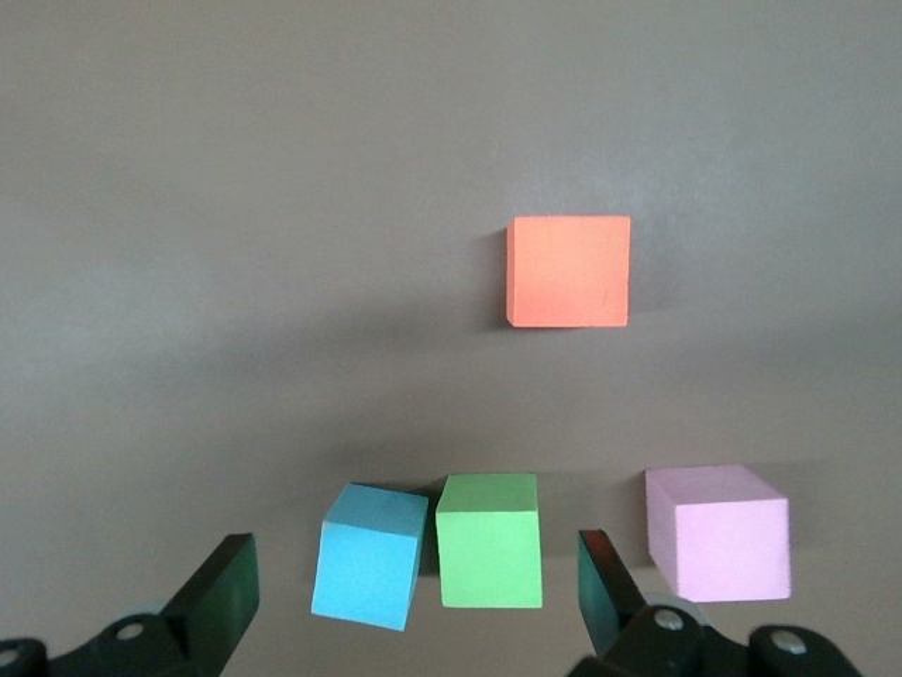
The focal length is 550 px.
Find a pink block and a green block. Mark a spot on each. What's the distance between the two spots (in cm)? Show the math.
Pink block: at (719, 522), depth ≈ 30.6 cm
Green block: at (486, 514), depth ≈ 31.3 cm
Gap in the image plane ≈ 13.1 cm
Depth gap = 31.3 - 30.6 = 0.7 cm
Total distance = √(gap in the image plane² + depth gap²) = √(13.1² + 0.7²) = 13.1 cm
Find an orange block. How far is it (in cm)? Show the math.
Position in the image: (568, 261)
Opposite edges: (508, 271), (627, 271)
Size in the image = 627 - 508 = 119 px
True size ≈ 6.4 cm
Depth = focal length × true size / size in the image = 550 × 6.4 / 119 = 29.6 cm
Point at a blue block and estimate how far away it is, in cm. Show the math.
Position in the image: (371, 542)
Opposite edges: (357, 621), (380, 489)
Size in the image = √((380 - 357)² + (621 - 489)²) = 134 px
True size ≈ 8.1 cm
Depth = focal length × true size / size in the image = 550 × 8.1 / 134 = 33.2 cm
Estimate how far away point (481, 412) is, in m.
0.367
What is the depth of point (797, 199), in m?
0.335
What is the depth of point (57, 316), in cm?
38.1
